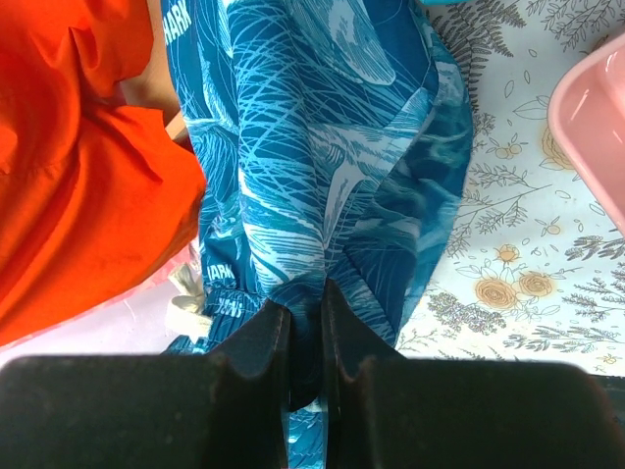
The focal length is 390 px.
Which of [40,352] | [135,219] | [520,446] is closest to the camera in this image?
[520,446]

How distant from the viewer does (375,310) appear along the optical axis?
0.188 metres

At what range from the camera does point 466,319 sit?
429 mm

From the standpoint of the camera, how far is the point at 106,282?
524 millimetres

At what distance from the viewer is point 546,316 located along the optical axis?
14.32 inches

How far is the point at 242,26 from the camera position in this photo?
139 millimetres

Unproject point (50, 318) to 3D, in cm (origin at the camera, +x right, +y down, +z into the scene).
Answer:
(-34.1, 10.9, 49.5)

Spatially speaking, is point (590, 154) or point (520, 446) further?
point (590, 154)

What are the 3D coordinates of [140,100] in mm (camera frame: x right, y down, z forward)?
(-245, -191, 548)

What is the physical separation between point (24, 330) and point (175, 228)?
0.734 ft

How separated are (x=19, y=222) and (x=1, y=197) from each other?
0.034 meters

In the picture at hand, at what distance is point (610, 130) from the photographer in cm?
22.3

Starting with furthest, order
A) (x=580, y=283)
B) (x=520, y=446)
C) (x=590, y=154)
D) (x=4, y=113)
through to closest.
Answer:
(x=4, y=113)
(x=580, y=283)
(x=590, y=154)
(x=520, y=446)

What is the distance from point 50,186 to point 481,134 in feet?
1.531

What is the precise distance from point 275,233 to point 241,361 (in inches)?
2.29

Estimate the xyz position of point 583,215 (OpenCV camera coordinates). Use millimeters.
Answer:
(206, -15, 291)

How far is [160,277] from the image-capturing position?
0.726 metres

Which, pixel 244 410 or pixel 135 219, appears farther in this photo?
pixel 135 219

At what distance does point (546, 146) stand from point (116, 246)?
20.25 inches

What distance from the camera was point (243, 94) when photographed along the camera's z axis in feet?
0.445

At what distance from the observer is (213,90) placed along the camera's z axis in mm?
179

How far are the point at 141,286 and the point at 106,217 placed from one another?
0.217 metres
